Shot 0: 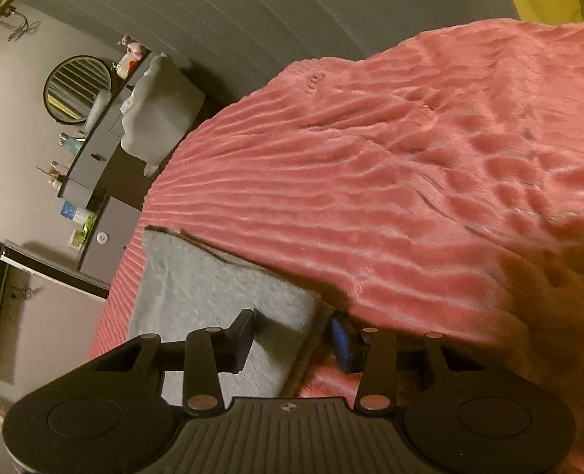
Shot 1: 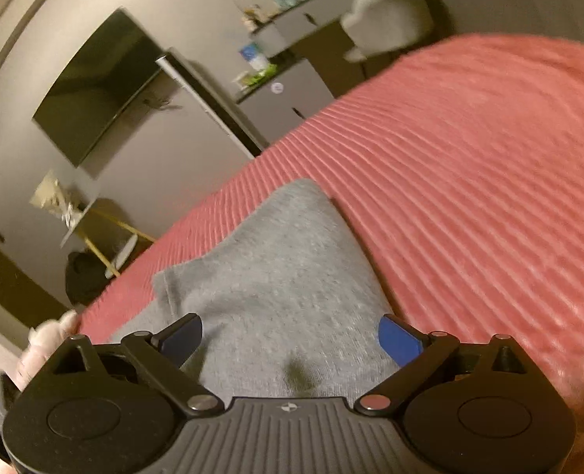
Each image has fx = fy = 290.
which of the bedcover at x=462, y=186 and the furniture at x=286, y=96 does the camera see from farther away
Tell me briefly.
The furniture.

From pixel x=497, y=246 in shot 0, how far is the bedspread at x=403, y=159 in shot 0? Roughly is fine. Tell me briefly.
Roughly 8 cm in a straight line.

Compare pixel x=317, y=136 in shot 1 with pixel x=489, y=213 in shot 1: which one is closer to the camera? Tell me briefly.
Going with pixel x=489, y=213 in shot 1.

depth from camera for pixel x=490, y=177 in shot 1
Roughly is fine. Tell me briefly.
About 23 cm from the camera.

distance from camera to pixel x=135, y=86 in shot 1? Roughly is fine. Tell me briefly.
Somewhere near 156 cm.

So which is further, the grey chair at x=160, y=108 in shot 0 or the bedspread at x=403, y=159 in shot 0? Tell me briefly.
Looks like the grey chair.

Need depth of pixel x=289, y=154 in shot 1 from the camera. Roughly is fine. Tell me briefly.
53 cm from the camera.

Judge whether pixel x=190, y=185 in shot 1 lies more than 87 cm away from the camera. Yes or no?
Yes

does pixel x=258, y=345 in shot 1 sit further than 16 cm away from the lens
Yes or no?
Yes

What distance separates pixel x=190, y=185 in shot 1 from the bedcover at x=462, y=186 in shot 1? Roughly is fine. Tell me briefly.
About 212 cm apart.

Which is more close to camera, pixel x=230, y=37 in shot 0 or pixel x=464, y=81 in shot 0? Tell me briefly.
That's pixel x=464, y=81 in shot 0.

